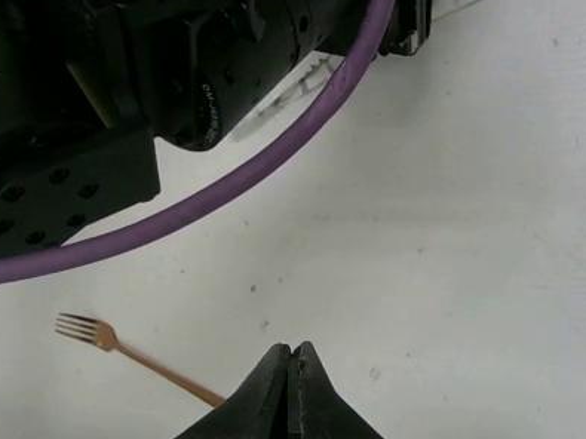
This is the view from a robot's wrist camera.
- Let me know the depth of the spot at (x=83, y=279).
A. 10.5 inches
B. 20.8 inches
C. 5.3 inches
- B
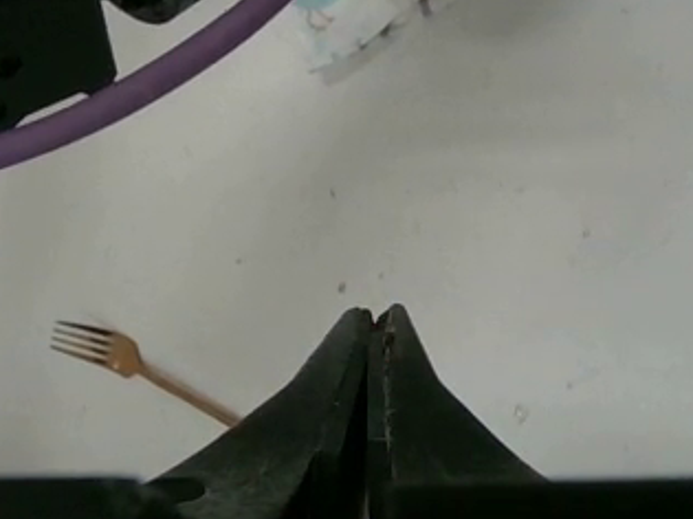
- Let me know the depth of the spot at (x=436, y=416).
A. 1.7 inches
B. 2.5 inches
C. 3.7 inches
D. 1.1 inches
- C
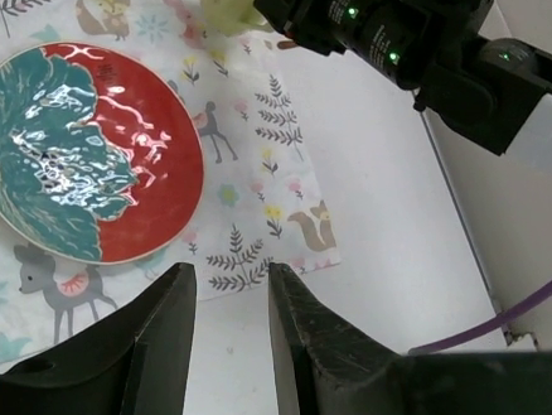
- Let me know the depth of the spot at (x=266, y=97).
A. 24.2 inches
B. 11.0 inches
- A
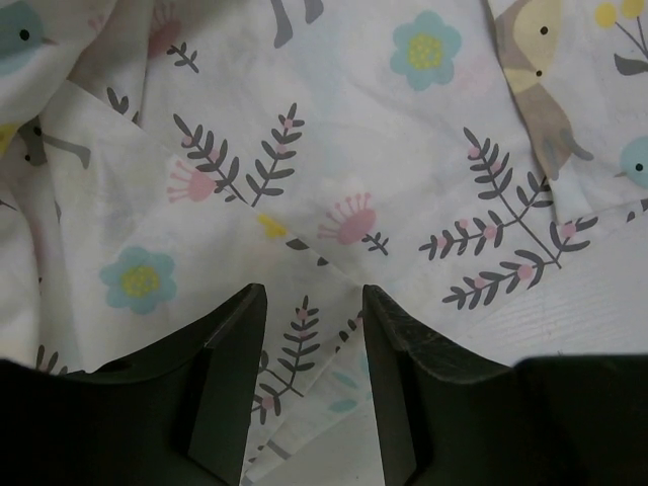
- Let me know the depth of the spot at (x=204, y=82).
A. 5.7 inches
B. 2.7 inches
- A
